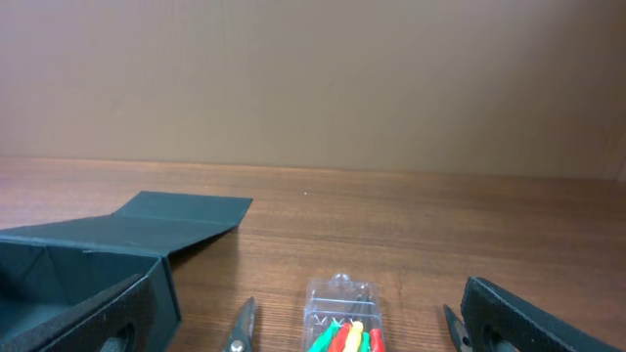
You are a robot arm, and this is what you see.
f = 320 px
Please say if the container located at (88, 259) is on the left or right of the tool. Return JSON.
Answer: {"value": "left"}
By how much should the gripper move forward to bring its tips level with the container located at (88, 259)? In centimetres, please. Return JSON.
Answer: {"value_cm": 15.6}
